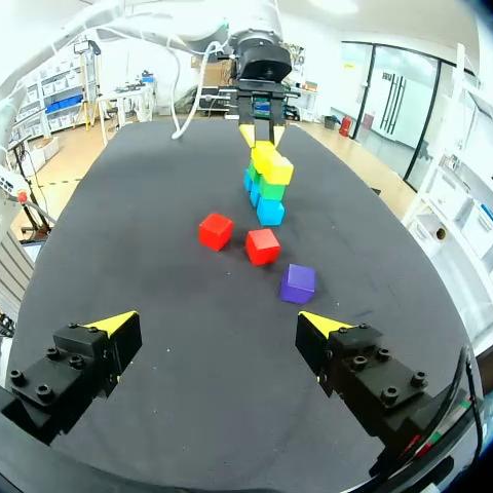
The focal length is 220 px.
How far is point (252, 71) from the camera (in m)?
0.244
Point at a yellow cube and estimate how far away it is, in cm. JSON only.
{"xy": [279, 172], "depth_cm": 27.0}
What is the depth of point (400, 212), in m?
1.879
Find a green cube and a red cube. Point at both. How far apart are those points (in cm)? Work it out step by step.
Green cube: at (271, 192), depth ≈ 29.3 cm
Red cube: at (262, 245), depth ≈ 24.0 cm
Difference in the image plane ≈ 7.6 cm
Depth difference = 29.3 − 24.0 = 5.3 cm
Total distance = √(difference in the image plane² + depth difference²) = √(7.6² + 5.3²) = 9.3 cm
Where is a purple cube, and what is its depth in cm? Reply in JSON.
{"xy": [298, 281], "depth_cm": 20.7}
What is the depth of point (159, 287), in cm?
22.3
